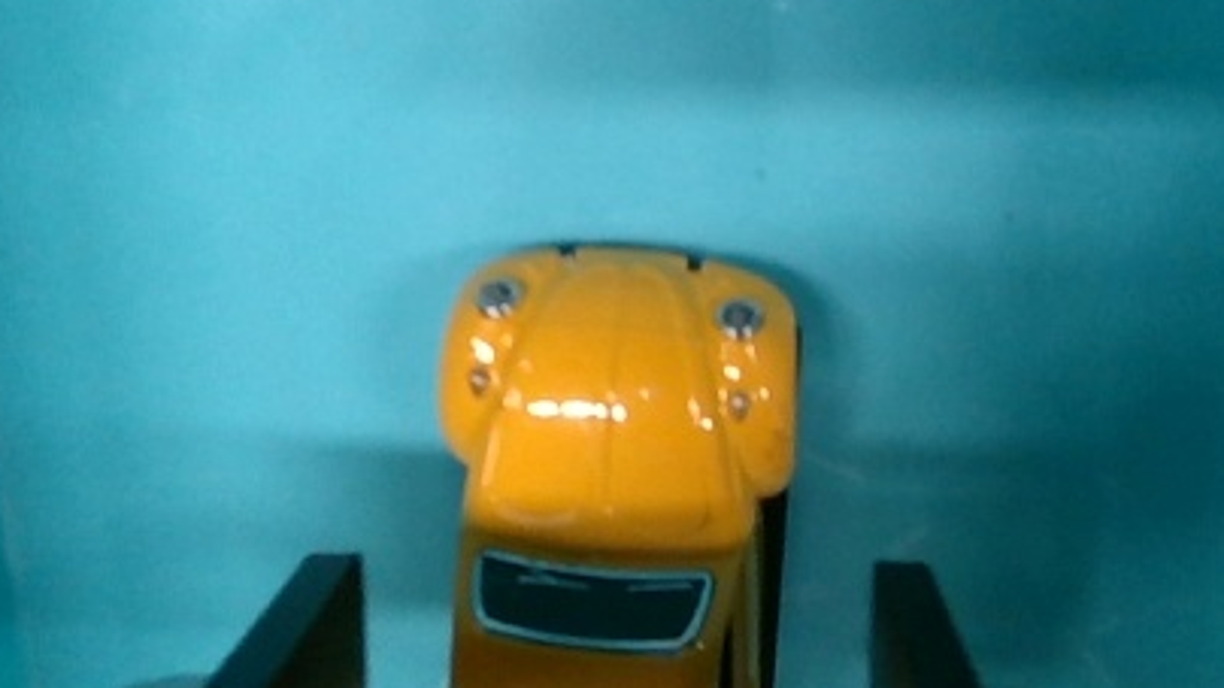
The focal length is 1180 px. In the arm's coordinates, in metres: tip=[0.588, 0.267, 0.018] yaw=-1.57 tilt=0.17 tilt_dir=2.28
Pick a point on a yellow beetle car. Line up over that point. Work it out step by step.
Yellow beetle car: at (616, 380)
Where the gripper would land: (617, 654)
Error right in the image ≈ 0.001 m
Error up in the image ≈ 0.041 m
Image right, in the arm's axes = (cos(yaw), sin(yaw)) = (cos(-1.57), sin(-1.57)) = (0.001, -1.000)
Image up, in the arm's axes = (-sin(yaw), cos(yaw)) = (1.000, 0.001)
Move = error right × image right + error up × image up = 0.001 × (0.001, -1.000) + 0.041 × (1.000, 0.001) = (0.041, -0.001) m
Target = tip + move = (0.588, 0.267) + (0.041, -0.001) = (0.629, 0.266) m
Length of the move = √(0.041² + (-0.001)²) = 0.041 m
Lined up before moving (within 0.02 m)? 0.041 ≥ 0.02, so no
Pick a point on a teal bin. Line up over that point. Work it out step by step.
Teal bin: at (1198, 98)
Where the gripper would land: (617, 654)
Error right in the image ≈ 0.077 m
Error up in the image ≈ 0.076 m
Image right, in the arm's axes = (cos(yaw), sin(yaw)) = (cos(-1.57), sin(-1.57)) = (0.001, -1.000)
Image up, in the arm's axes = (-sin(yaw), cos(yaw)) = (1.000, 0.001)
Move = error right × image right + error up × image up = 0.077 × (0.001, -1.000) + 0.076 × (1.000, 0.001) = (0.076, -0.077) m
Target = tip + move = (0.588, 0.267) + (0.076, -0.077) = (0.664, 0.190) m
Length of the move = √(0.076² + (-0.077)²) = 0.108 m
Lined up before moving (within 0.02 m)? 0.108 ≥ 0.02, so no
